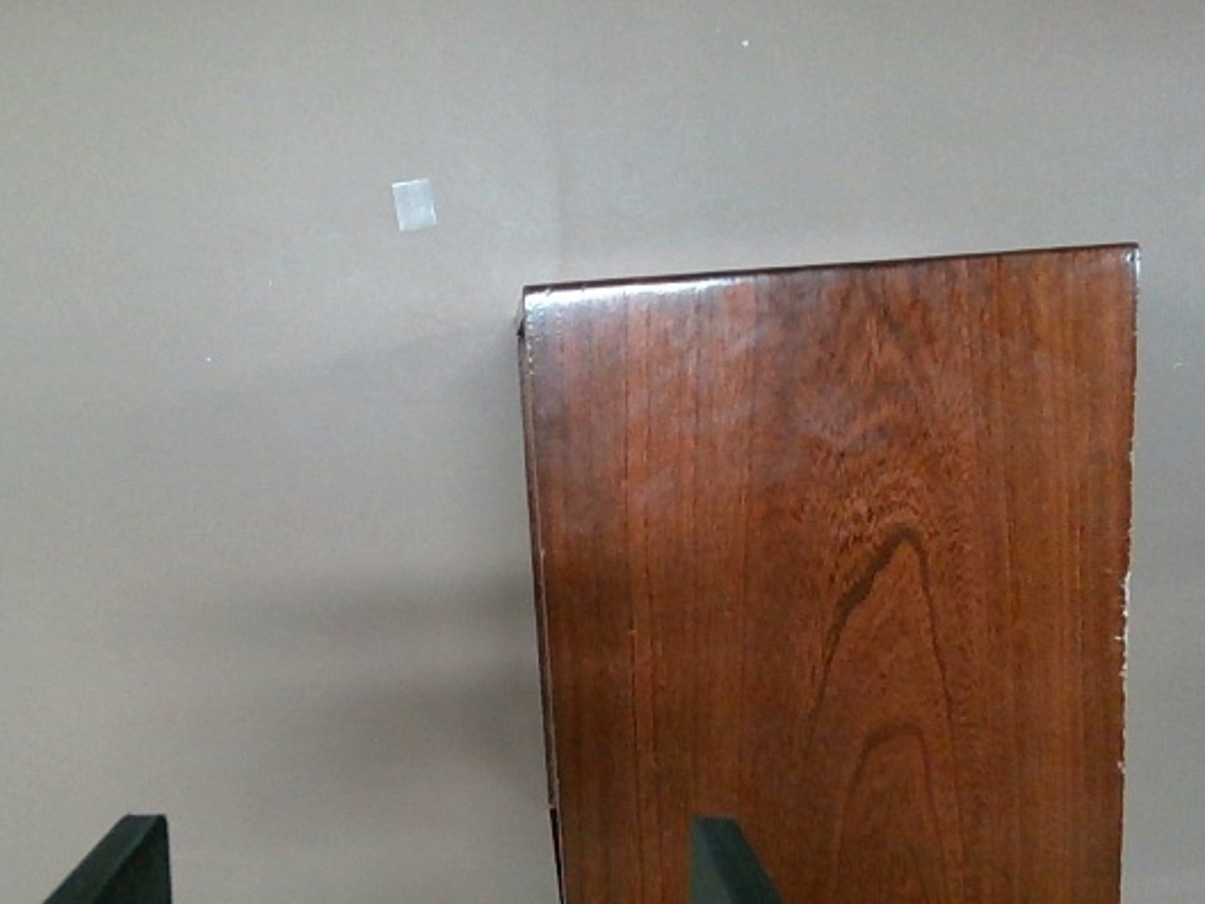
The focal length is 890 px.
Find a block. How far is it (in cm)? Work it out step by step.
Position in the image: (831, 489)
Edges: (542, 658), (1123, 616)
Apparent span = √((1123 − 542)² + (658 − 616)²) = 583 px
Real span ≈ 25.5 cm
Depth = focal length × real span / apparent span = 890 × 25.5 / 583 = 38.9 cm
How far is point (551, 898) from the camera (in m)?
0.63
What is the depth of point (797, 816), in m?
0.40
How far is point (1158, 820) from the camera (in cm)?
61.9
